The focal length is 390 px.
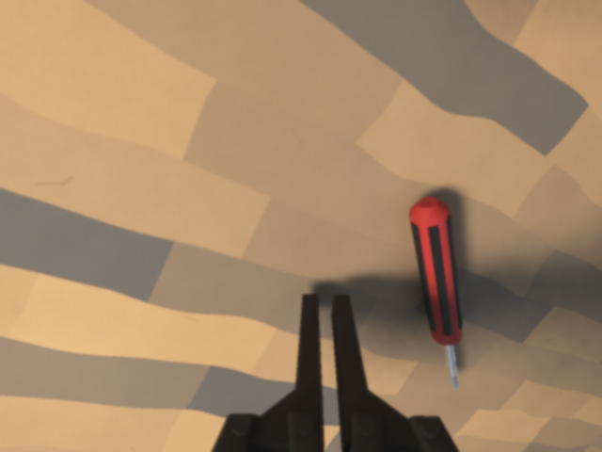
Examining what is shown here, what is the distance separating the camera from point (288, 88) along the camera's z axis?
0.336 feet

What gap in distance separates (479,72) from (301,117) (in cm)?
5.6

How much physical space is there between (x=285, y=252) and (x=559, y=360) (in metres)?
0.18

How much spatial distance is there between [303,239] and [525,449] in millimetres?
240

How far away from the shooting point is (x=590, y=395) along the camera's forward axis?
24.7 centimetres

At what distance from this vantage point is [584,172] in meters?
0.15

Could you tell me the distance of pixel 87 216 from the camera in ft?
0.34

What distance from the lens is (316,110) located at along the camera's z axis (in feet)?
0.35

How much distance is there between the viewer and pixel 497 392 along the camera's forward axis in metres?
0.21

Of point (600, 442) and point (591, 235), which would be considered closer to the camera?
point (591, 235)

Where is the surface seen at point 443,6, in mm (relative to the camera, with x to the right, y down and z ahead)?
(38, -58, 104)

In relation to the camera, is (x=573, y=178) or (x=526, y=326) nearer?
(x=573, y=178)

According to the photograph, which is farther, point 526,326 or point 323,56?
point 526,326

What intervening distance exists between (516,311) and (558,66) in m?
0.11

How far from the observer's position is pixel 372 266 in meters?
0.14

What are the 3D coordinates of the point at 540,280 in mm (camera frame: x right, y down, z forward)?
(105, 24, 174)

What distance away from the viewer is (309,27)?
97 millimetres

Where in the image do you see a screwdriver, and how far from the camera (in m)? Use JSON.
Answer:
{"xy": [438, 275], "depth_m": 0.134}
